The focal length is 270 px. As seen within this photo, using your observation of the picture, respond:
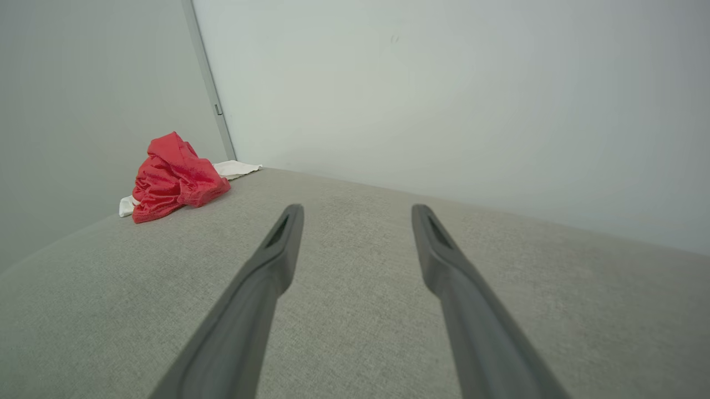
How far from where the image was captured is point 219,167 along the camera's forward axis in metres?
0.65

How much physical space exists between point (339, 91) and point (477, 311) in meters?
0.67

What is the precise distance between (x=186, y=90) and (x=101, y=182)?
370 mm

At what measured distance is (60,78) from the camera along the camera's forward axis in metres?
0.62

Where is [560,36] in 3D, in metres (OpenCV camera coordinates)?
(0.327, -0.254, 0.411)

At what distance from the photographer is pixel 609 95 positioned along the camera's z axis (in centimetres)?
40.5

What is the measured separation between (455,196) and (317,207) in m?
0.34

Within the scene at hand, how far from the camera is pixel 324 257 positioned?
1.028 ft

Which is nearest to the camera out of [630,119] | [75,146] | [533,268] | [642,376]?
[642,376]

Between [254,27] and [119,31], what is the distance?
0.36 meters

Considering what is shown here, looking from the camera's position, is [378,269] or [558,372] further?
[378,269]

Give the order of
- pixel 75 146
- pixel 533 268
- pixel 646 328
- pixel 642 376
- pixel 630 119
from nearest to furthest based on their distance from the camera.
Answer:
pixel 642 376
pixel 646 328
pixel 533 268
pixel 630 119
pixel 75 146

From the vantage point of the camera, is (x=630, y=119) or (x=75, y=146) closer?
(x=630, y=119)

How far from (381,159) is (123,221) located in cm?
53.6

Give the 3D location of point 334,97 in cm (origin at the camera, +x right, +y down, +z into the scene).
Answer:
(-4.8, -25.2, 68.5)

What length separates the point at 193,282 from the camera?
0.30 metres

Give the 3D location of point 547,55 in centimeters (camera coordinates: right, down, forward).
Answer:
(31.7, -23.3, 42.9)

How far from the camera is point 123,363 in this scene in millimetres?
225

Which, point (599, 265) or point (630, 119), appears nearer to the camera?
point (599, 265)

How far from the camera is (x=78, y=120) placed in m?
0.67

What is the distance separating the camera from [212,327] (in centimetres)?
6.2

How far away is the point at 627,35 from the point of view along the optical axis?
14.49 inches

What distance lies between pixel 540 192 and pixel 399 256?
37.6 cm
